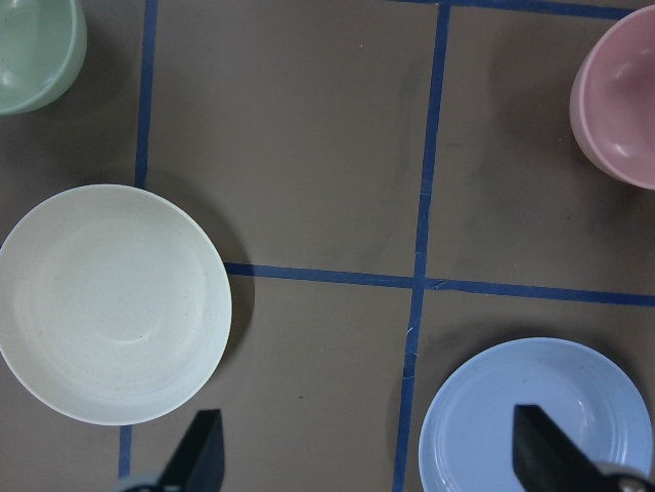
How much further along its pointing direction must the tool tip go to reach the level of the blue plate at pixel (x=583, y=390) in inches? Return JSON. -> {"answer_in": 10.0}
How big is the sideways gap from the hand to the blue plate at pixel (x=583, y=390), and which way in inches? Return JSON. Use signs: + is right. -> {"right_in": 8.4}
